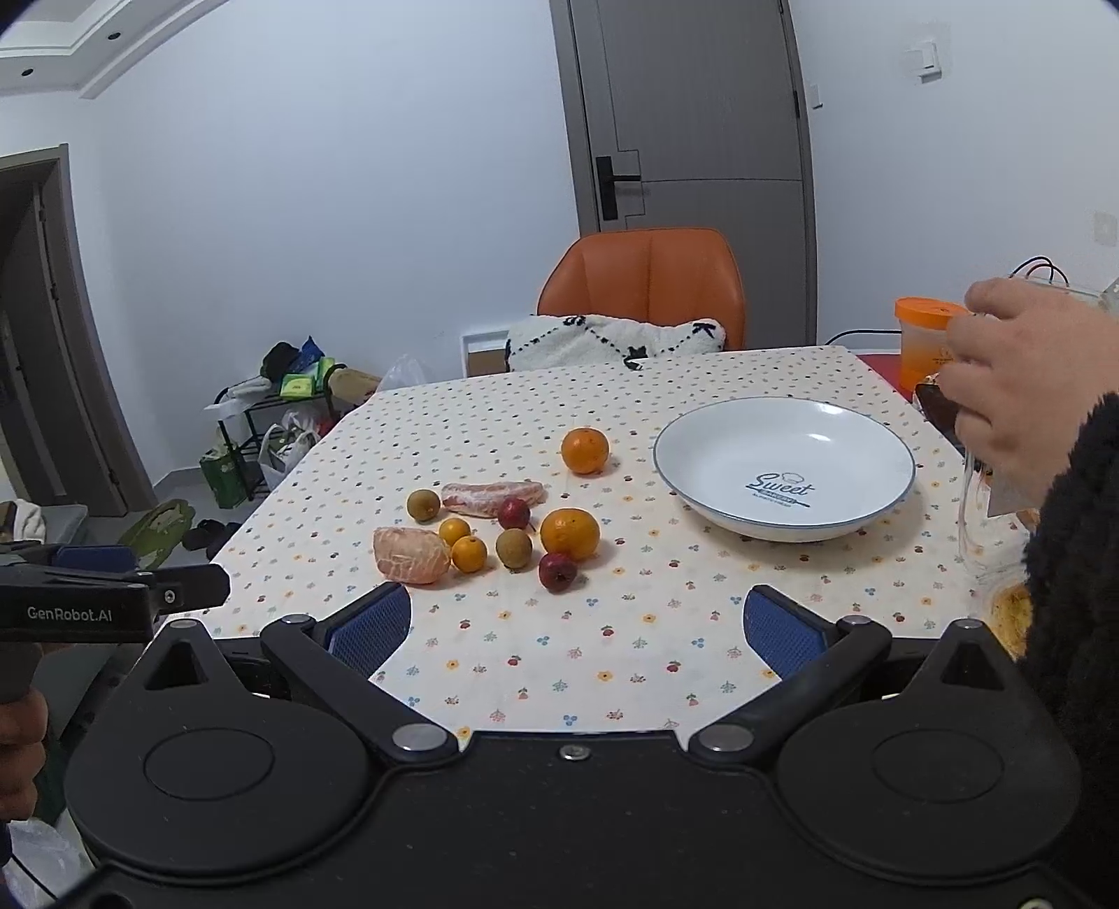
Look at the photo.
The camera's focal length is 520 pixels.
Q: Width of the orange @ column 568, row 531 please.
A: Roughly 0.041 m
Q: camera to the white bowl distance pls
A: Roughly 0.416 m
